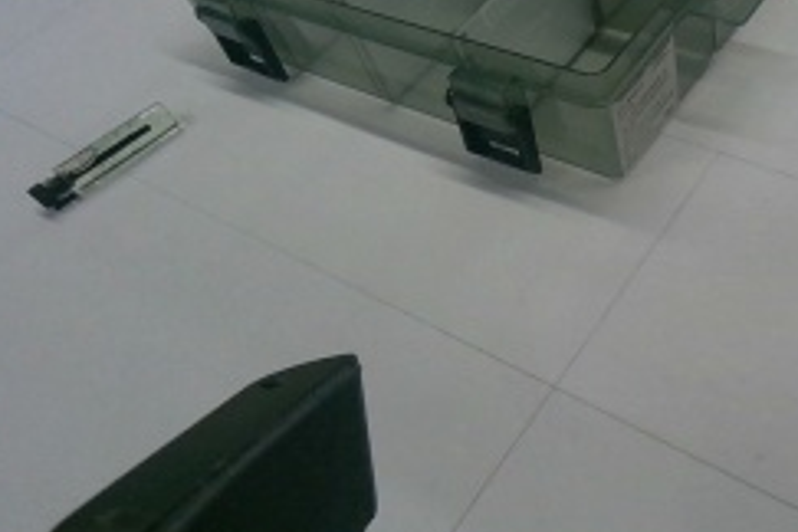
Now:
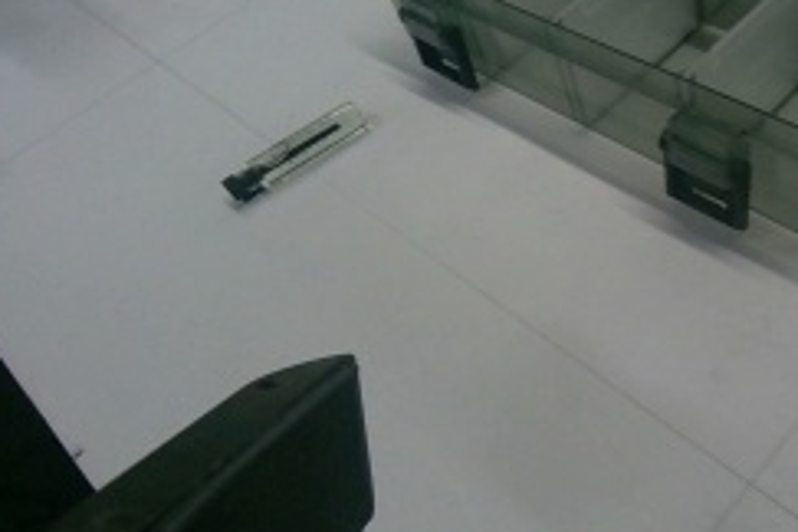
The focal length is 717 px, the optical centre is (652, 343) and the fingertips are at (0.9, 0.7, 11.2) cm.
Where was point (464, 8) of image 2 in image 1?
out of view
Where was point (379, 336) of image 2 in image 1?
[205, 315]
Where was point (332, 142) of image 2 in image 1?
[144, 144]
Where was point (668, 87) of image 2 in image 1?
[443, 46]
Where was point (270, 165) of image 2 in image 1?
[79, 171]
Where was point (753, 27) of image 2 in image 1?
out of view
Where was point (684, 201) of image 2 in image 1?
[483, 155]
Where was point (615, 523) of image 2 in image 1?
[435, 441]
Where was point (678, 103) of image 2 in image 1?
[456, 60]
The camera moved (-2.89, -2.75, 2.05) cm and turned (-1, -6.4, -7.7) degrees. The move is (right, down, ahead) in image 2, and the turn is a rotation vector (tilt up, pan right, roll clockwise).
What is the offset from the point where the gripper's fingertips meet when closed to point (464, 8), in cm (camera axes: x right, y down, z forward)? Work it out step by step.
Match in image 1: out of view, so can't triangulate
Estimated depth ~ 22.7 cm
Right of the camera = (x - centre x) * depth / focal length = (464 - 652) * 22.7 / 717 = -6.0 cm
Down from the camera = (y - centre y) * depth / focal length = (8 - 343) * 22.7 / 717 = -10.6 cm
From the fingertips = (right, down, depth) - fingertips = (-6.0, -10.6, 22.7) - (0.9, 0.7, 11.2) = (-6.9, -11.3, 11.5) cm
Between the fingers? no
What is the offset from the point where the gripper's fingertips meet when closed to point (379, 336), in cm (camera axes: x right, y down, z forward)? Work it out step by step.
Match in image 1: (205, 315)
Lens distortion: small
With the camera's turn undone = (205, 315) rotated by (1, 6.4, 7.7) degrees = (317, 253)
Shift in y = 253 - 336 = -83 px
Pixels from centre = 253 - 343 = -90 px
Depth = (focal length * move down - pixels from centre * move ahead) / shift = (717 * (-2.75) - (-90) * 2.05) / (-83) = (-1971.75 - (-184.5)) / (-83) = -1787.25 / (-83) = 21.5 cm
Right of the camera = (x - centre x) * depth / focal length = (379 - 652) * 21.5 / 717 = -8.2 cm
Down from the camera = (y - centre y) * depth / focal length = (336 - 343) * 21.5 / 717 = -0.2 cm
From the fingertips = (right, down, depth) - fingertips = (-8.2, -0.2, 21.5) - (0.9, 0.7, 11.2) = (-9.1, -0.9, 10.3) cm
Between the fingers? no
